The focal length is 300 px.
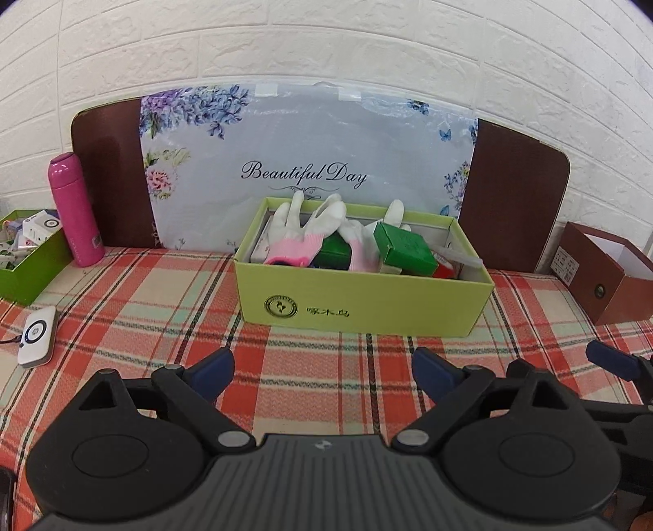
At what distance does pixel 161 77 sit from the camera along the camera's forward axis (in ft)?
1.057

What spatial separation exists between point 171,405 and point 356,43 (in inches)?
16.74

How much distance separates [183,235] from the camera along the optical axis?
1.483 feet

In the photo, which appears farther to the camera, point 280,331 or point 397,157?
point 397,157

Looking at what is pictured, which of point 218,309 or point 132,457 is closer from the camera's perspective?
point 132,457

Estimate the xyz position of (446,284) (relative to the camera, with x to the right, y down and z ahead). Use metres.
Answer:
(0.125, 0.009, 0.290)

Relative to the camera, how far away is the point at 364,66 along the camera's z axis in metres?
0.330

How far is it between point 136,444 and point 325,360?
0.876 feet

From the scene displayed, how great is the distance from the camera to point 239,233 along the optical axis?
0.451 metres

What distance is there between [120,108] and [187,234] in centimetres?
23.7

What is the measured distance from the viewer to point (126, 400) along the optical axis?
0.222 ft

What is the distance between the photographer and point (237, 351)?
30.7 cm

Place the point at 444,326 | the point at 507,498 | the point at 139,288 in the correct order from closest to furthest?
1. the point at 507,498
2. the point at 444,326
3. the point at 139,288

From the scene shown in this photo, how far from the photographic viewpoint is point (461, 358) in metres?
0.320

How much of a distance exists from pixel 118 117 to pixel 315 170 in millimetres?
318

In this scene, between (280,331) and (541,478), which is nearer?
(541,478)

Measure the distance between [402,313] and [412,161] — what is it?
0.692 ft

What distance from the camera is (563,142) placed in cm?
36.2

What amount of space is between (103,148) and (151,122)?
109mm

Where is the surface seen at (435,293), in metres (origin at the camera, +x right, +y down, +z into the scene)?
(0.116, 0.017, 0.298)

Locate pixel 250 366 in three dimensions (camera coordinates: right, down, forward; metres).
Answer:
(-0.073, 0.092, 0.295)

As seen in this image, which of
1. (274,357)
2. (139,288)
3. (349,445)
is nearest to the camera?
(349,445)

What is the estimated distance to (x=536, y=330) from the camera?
35.6 cm
